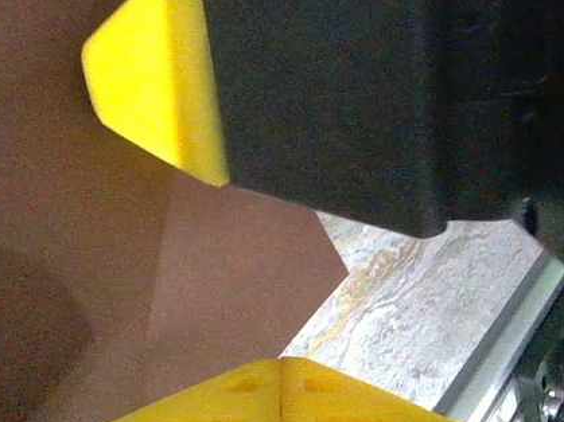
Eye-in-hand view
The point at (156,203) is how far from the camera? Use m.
0.120 m.
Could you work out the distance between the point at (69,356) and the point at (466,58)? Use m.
0.096 m.
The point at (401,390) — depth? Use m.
0.208 m.
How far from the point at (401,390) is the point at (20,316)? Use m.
0.151 m.
